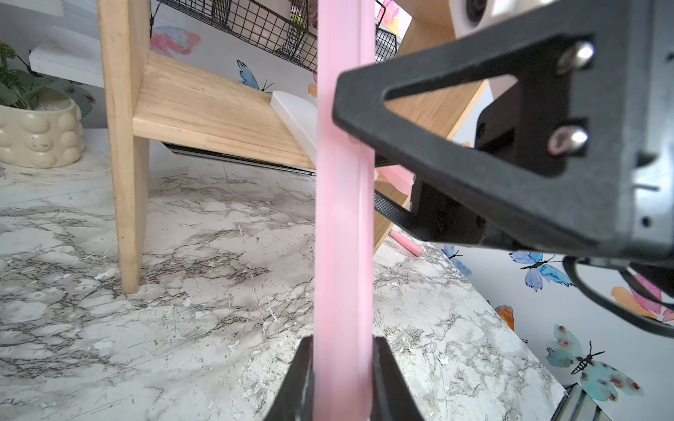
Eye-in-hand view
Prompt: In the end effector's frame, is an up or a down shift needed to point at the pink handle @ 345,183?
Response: Up

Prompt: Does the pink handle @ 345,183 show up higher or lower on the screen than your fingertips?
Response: Higher

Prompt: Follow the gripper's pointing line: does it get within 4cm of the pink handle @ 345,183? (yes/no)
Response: No

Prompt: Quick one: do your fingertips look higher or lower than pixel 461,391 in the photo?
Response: Higher

